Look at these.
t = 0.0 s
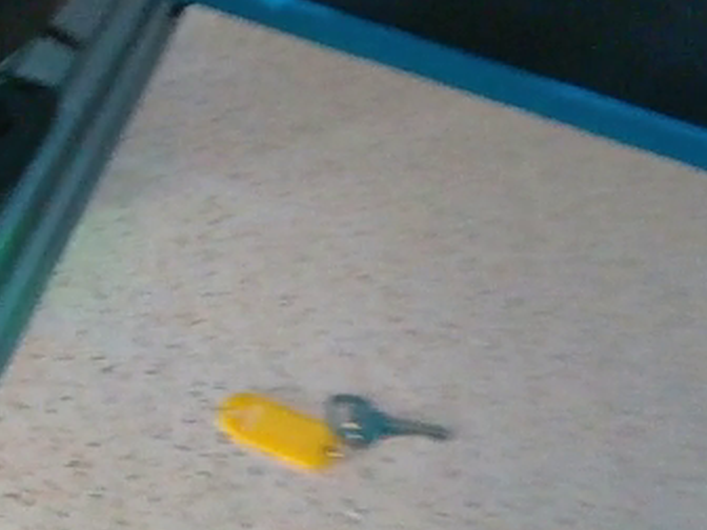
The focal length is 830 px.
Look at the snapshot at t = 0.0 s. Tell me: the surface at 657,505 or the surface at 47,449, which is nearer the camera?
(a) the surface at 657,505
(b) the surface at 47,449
(b) the surface at 47,449
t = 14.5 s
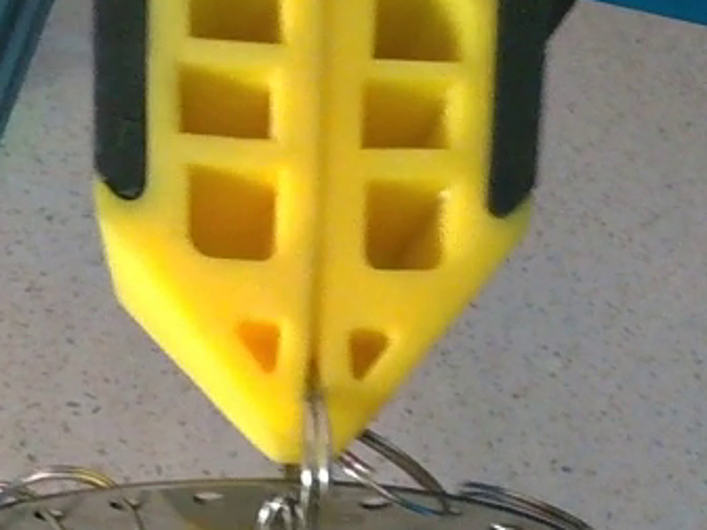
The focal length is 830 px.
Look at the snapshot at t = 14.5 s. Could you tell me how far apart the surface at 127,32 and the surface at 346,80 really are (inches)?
1.0 inches
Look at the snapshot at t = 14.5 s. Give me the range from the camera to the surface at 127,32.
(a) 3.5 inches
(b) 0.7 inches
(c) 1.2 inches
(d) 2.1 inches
(a) 3.5 inches
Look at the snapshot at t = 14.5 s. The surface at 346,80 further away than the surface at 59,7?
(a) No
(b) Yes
(a) No
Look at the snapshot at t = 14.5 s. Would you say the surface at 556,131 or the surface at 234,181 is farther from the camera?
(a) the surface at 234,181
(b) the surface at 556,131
(b) the surface at 556,131
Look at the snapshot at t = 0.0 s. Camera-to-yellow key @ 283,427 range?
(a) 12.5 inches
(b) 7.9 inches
(a) 12.5 inches
